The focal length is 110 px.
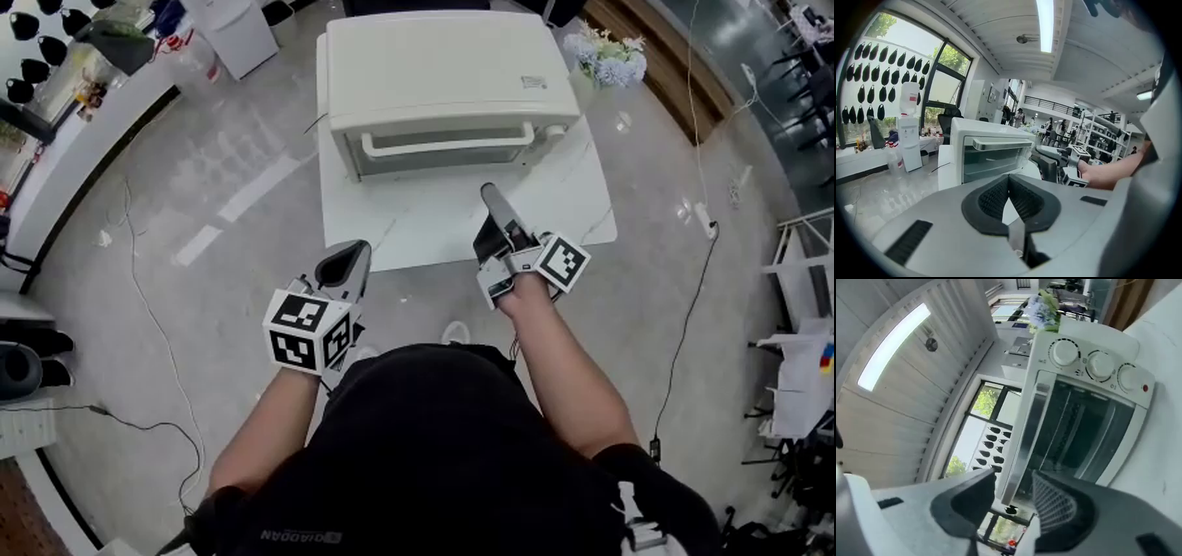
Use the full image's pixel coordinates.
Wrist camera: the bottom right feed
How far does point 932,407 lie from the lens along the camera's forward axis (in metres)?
1.978

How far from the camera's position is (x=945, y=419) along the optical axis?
7.089 feet

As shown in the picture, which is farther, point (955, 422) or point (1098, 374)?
point (955, 422)

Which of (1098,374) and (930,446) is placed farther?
(930,446)

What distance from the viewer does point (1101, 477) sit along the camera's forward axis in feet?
0.620

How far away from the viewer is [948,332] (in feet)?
5.321

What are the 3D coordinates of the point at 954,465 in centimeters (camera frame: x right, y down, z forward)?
(-124.8, 109.4, 226.8)

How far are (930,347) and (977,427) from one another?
1.772m

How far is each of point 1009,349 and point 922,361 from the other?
1.587 metres

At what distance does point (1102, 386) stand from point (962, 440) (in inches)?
105.28

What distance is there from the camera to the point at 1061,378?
0.564 feet

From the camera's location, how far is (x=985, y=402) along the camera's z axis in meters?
2.619

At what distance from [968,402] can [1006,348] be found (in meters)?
1.709

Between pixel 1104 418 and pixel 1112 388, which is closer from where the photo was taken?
pixel 1112 388

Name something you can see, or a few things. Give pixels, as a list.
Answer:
- oven (1086,421)

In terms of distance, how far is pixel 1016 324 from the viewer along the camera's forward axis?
2897 mm

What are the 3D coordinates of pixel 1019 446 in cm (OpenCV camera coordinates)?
(2.1, 5.8, 21.1)

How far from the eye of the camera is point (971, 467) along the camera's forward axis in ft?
7.210
